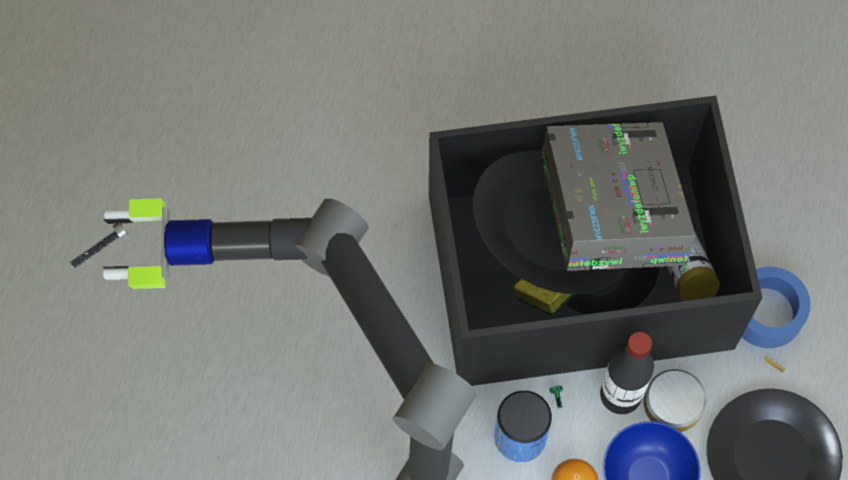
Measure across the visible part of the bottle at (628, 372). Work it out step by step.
True size ≈ 5.8 cm
Endpoints: (608, 365), (649, 380)
Size in pixels = sqrt((649 - 608)^2 + (380 - 365)^2) = 44 px
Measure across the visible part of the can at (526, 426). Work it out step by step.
True size ≈ 7.1 cm
Endpoints: (496, 419), (548, 432)
Size in pixels = sqrt((548 - 496)^2 + (432 - 419)^2) = 54 px
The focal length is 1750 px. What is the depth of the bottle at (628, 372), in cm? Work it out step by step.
Distance from the camera = focal length * true size / size in pixels = 1750 * 5.8 / 44 = 230.7 cm
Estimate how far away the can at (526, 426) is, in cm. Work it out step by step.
Distance from the camera = focal length * true size / size in pixels = 1750 * 7.1 / 54 = 230.1 cm
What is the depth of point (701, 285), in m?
2.413
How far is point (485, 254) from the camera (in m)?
2.564
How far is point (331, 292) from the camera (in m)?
2.544
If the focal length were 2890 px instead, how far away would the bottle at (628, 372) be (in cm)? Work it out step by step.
Distance from the camera = focal length * true size / size in pixels = 2890 * 5.8 / 44 = 381.0 cm
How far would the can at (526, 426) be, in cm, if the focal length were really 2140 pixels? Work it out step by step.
Distance from the camera = focal length * true size / size in pixels = 2140 * 7.1 / 54 = 281.4 cm
